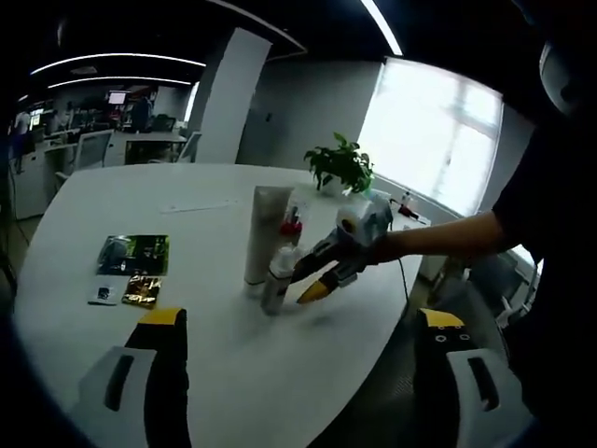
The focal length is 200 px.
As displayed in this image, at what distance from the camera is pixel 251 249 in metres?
0.273

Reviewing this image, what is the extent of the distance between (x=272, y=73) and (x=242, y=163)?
80.04 inches

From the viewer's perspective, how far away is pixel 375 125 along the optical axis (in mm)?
2259

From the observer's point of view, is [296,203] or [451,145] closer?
[296,203]

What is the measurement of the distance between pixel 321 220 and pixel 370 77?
2628mm

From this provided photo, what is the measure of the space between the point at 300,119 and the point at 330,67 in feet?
3.474

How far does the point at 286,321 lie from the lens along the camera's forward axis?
0.284 metres

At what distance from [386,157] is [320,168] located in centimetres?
165.1

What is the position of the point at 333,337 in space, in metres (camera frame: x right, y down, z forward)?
(0.050, 0.182, 0.277)

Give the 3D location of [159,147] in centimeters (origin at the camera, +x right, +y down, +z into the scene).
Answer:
(-246.4, -131.3, 257.2)

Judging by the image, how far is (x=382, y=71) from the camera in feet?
6.516

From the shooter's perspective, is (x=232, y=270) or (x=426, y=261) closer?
(x=232, y=270)

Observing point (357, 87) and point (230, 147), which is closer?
point (357, 87)

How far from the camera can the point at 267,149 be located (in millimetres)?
3403

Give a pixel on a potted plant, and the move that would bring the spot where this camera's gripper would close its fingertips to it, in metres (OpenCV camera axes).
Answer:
(341, 168), offset (0.212, -0.345, 0.882)

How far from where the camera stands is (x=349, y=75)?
2.272m

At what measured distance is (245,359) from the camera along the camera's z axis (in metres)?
0.204

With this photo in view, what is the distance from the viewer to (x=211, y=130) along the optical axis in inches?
95.77
